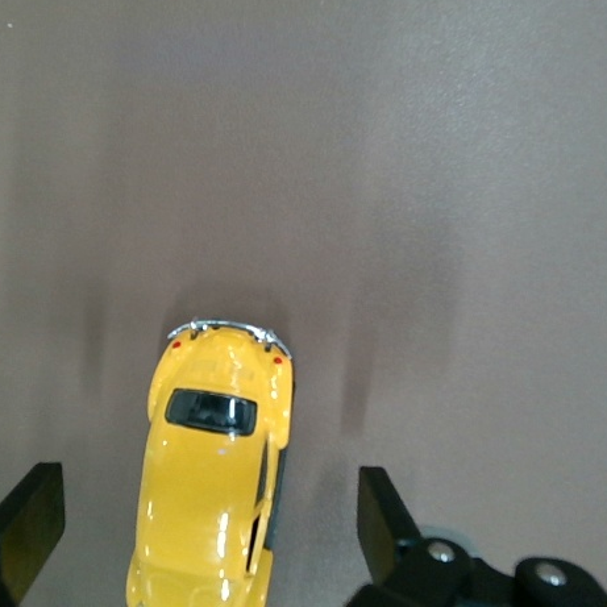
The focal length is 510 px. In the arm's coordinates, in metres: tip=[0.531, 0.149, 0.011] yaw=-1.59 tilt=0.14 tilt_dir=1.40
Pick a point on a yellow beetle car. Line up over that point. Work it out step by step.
Yellow beetle car: pixel (221, 390)
Spot straight below the gripper: (215, 478)
Gap right in the picture ≈ 0.005 m
Gap up in the picture ≈ 0.033 m
Picture right, in the arm's axes = (cos(yaw), sin(yaw)) = (cos(-1.59), sin(-1.59)) = (-0.019, -1.000)
Picture up, in the arm's axes = (-sin(yaw), cos(yaw)) = (1.000, -0.019)
Move = gap right × picture right + gap up × picture up = 0.005 × (-0.019, -1.000) + 0.033 × (1.000, -0.019) = (0.033, -0.006) m
Goal = tip + move = (0.531, 0.149) + (0.033, -0.006) = (0.564, 0.143) m
Distance to move = √(0.033² + (-0.006)²) = 0.034 m
Lined up before moving (within 0.02 m)? 0.034 ≥ 0.02, so no
